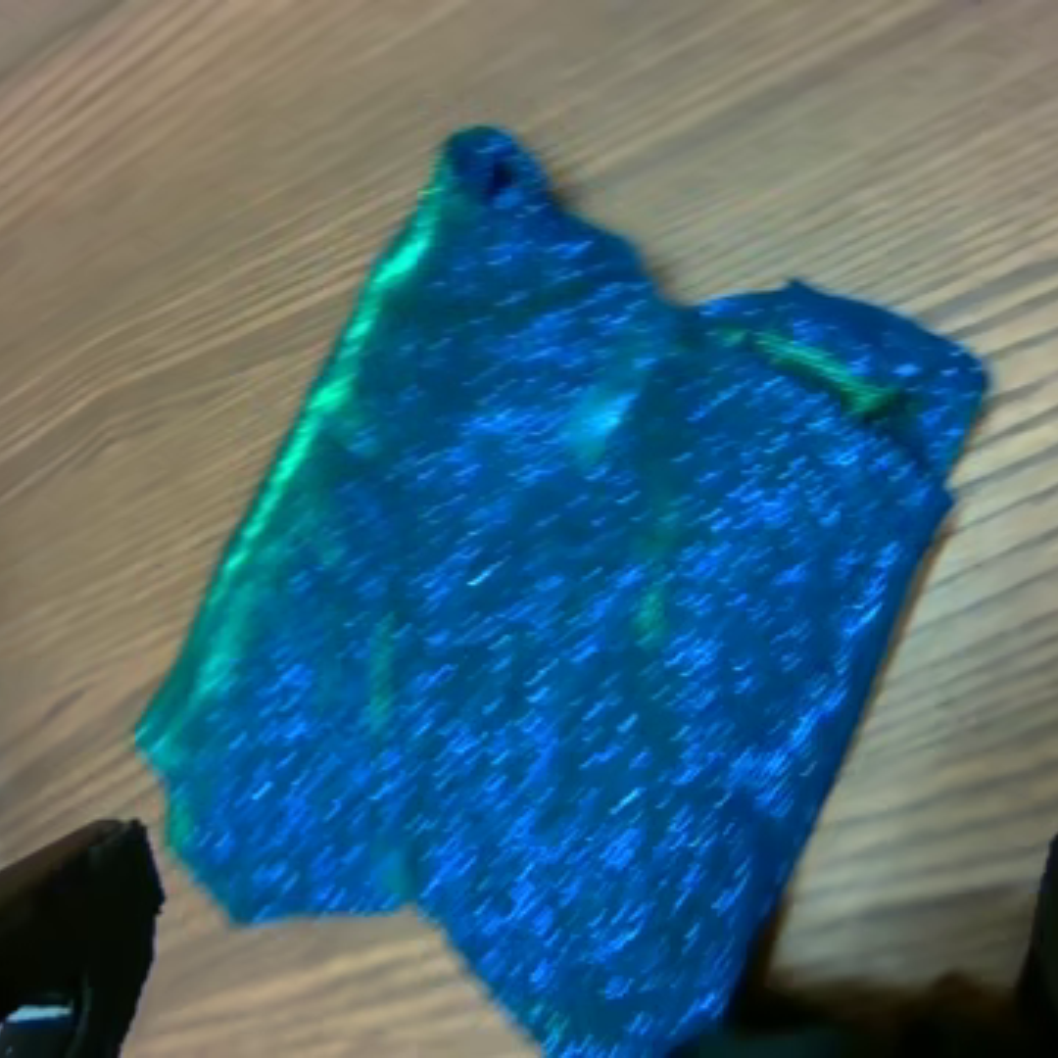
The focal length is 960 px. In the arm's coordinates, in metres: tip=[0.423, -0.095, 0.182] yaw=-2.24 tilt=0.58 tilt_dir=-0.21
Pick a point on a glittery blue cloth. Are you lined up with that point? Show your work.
Glittery blue cloth: at (498, 724)
Where the gripper would land: (776, 706)
Gap right in the picture ≈ -0.081 m
Gap up in the picture ≈ -0.008 m
Picture right, in the arm's axes = (cos(yaw), sin(yaw)) = (cos(-2.24), sin(-2.24)) = (-0.620, -0.784)
Picture up, in the arm's axes = (-sin(yaw), cos(yaw)) = (0.784, -0.620)
Move = gap right * picture right + gap up * picture up = -0.081 * (-0.620, -0.784) + (-0.008) * (0.784, -0.620) = (0.044, 0.068) m
Goal = tip + move = (0.423, -0.095) + (0.044, 0.068) = (0.467, -0.027) m
Length of the move = sqrt(0.044^2 + 0.068^2) = 0.081 m
Lined up (within 0.02 m)? 0.081 >= 0.02, so no
